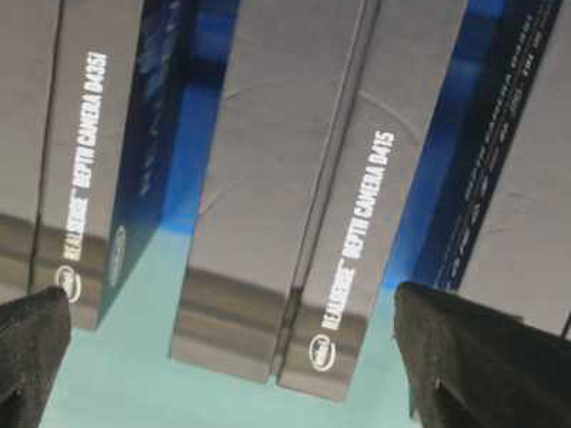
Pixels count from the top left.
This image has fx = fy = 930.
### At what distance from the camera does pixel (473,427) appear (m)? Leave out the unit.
0.130

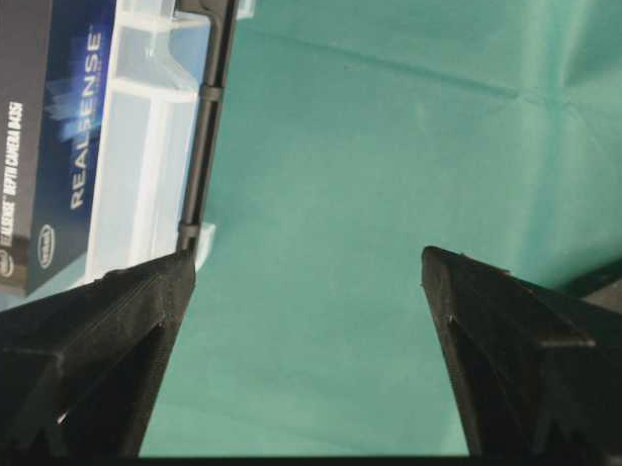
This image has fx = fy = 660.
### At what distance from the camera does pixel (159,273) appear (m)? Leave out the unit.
0.135

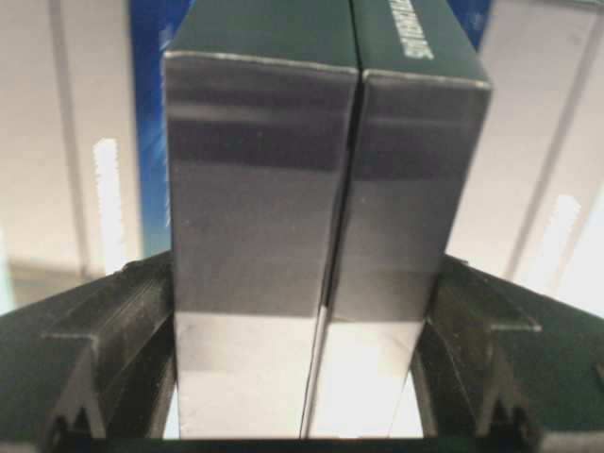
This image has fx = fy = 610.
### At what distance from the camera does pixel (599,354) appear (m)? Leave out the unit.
0.084

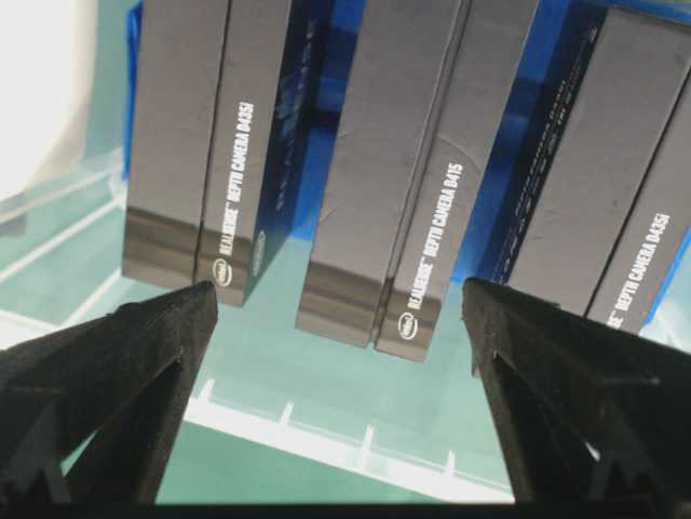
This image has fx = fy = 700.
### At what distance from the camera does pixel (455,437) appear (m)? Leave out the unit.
0.268

